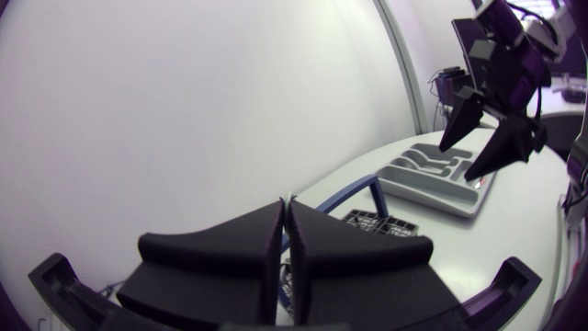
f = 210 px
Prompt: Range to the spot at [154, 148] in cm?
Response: 58.6 cm

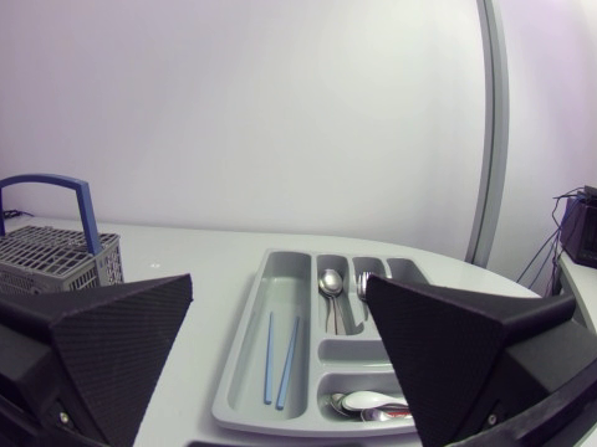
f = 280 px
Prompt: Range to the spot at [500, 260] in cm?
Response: 91.5 cm

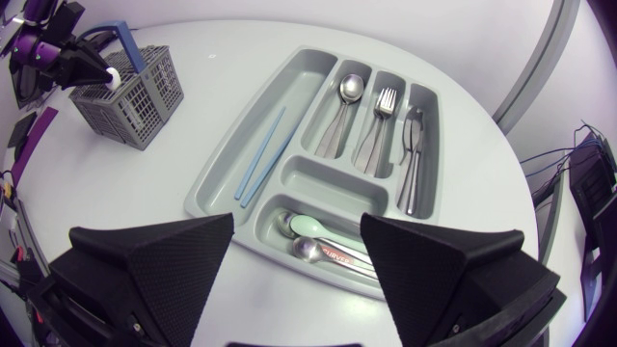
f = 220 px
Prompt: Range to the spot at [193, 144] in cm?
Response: 31.8 cm

